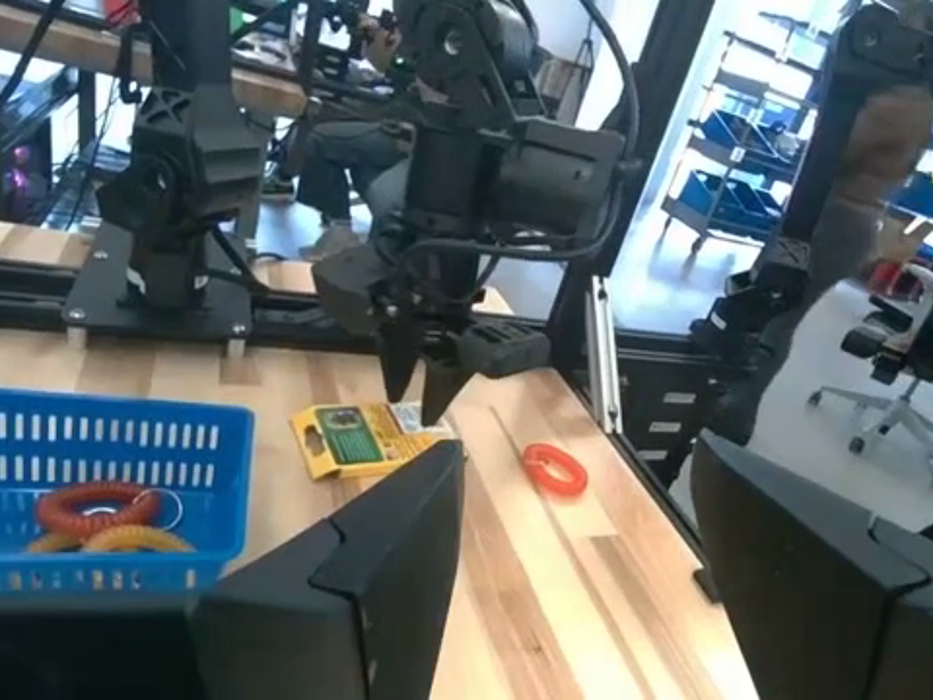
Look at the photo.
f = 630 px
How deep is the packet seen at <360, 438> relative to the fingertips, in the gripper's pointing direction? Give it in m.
0.305 m
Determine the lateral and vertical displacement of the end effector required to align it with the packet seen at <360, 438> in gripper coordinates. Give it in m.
0.131 m to the left, then 0.153 m down
